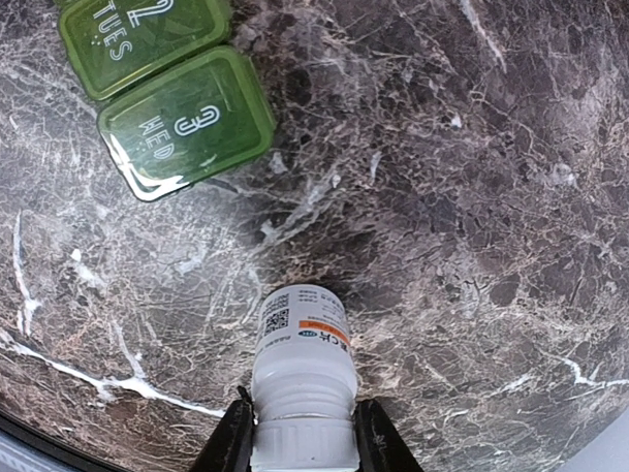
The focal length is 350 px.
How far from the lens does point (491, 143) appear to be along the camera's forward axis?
11.0 centimetres

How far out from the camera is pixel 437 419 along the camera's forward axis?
7.02 inches

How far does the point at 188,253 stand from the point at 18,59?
0.10m

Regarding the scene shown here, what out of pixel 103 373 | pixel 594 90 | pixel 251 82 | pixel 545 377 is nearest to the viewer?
pixel 251 82

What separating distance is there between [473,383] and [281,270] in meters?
0.12

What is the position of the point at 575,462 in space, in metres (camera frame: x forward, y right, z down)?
(0.270, 0.300, 0.256)

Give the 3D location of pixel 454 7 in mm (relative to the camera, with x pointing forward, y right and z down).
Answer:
(89, 44, -71)

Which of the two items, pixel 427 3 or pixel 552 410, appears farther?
pixel 552 410

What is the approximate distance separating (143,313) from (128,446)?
0.405 feet

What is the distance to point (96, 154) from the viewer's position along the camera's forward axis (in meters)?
0.10

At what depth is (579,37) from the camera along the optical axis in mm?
92

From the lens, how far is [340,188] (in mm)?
114

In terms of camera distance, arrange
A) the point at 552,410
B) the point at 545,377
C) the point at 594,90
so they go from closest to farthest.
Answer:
the point at 594,90 < the point at 545,377 < the point at 552,410

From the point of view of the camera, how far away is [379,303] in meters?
0.14

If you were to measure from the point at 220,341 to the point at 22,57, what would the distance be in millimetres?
135

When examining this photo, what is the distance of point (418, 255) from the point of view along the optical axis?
0.417 ft

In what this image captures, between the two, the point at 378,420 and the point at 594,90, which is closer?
the point at 378,420

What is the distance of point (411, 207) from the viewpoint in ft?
0.39

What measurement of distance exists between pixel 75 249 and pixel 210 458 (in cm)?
9.8

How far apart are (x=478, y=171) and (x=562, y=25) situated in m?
0.07

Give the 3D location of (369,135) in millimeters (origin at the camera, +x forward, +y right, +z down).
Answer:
(107, 17, -31)

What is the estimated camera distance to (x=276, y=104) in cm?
10.0

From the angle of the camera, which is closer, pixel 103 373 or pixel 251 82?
pixel 251 82
